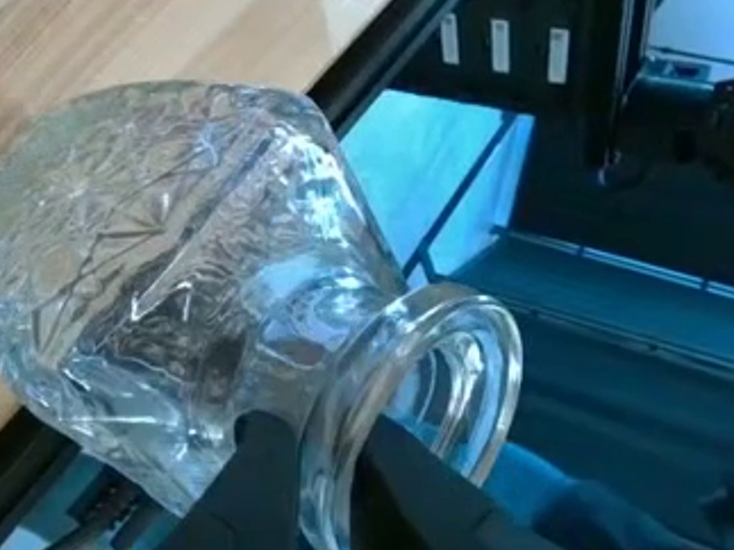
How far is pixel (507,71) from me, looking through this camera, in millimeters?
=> 626
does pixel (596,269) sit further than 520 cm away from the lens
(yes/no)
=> No.
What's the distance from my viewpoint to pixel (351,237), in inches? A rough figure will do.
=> 5
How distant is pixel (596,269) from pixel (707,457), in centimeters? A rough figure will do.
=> 88
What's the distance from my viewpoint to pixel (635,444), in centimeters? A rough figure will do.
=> 237
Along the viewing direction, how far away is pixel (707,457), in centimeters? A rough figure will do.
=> 230
